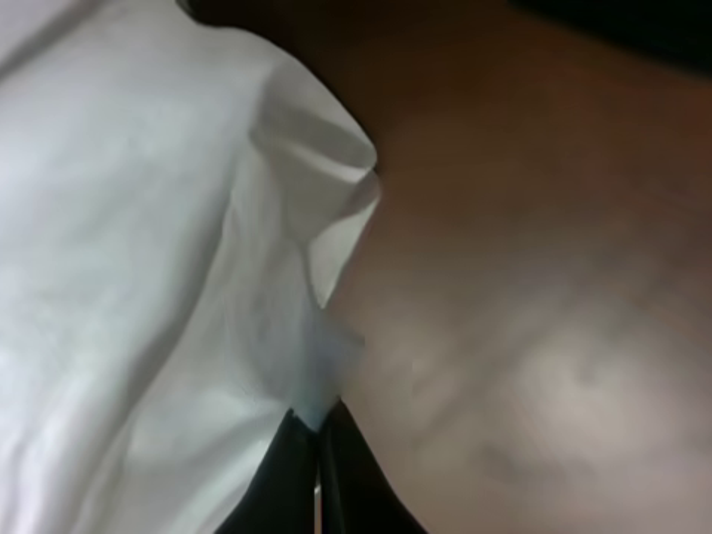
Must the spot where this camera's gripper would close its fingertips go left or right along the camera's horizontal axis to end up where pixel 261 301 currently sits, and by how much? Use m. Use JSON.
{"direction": "left", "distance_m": 0.026}

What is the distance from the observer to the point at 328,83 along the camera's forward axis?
0.152 meters

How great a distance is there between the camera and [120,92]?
0.501ft

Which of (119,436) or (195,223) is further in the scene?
(119,436)

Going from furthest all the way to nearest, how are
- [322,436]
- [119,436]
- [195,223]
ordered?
1. [119,436]
2. [195,223]
3. [322,436]

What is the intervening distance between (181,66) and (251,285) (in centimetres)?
7.7

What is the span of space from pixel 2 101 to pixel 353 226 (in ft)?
0.434

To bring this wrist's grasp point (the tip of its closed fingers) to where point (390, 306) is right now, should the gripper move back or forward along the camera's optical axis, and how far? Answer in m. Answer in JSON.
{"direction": "forward", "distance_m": 0.081}

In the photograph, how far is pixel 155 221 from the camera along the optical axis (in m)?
0.167

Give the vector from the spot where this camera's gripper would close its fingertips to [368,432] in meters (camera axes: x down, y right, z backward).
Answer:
(0.033, 0.013, -0.103)

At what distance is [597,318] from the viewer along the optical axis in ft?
0.542

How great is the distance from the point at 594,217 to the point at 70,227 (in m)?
0.181

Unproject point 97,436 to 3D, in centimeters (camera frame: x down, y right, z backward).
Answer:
(7.4, -11.3, -20.0)

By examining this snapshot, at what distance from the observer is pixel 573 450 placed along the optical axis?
0.604 ft

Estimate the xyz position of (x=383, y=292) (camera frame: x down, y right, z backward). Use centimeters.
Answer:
(0.9, 0.9, -17.5)

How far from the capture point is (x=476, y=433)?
189mm

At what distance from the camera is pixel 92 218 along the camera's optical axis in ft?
0.556

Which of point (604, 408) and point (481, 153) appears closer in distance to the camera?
point (481, 153)

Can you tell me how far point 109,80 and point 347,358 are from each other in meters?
0.129

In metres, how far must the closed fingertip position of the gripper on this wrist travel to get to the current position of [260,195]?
0.091

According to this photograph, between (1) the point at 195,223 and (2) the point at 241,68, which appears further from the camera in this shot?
(1) the point at 195,223

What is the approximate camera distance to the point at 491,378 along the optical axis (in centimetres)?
18.0

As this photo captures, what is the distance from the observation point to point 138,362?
187 millimetres

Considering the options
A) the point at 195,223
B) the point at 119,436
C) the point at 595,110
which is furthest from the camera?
the point at 119,436

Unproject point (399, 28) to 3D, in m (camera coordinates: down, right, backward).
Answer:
(-0.071, 0.013, -0.144)

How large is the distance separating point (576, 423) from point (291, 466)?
5.73 inches

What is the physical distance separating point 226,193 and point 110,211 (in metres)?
0.046
